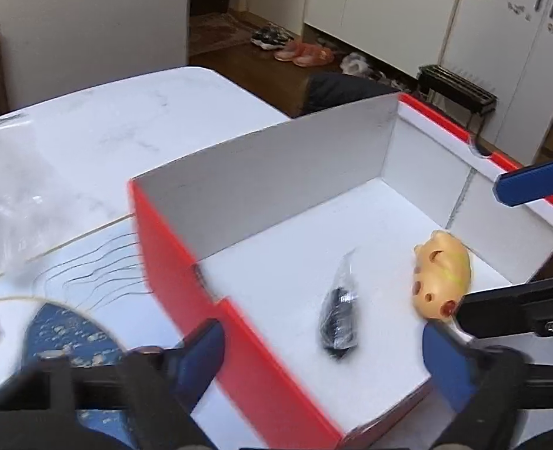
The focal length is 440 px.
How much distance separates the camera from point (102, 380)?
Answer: The depth is 8.8 centimetres.
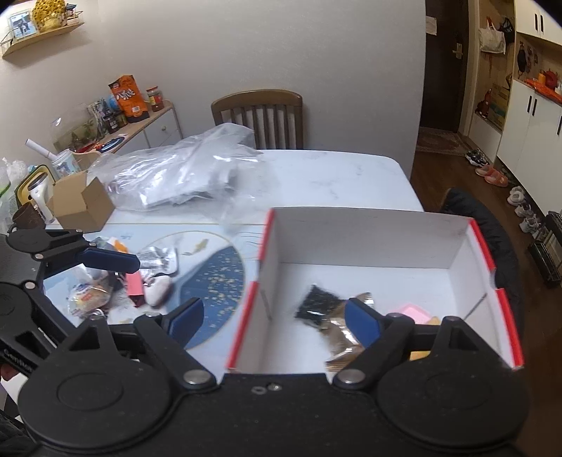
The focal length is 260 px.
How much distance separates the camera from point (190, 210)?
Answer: The depth is 53.2 centimetres.
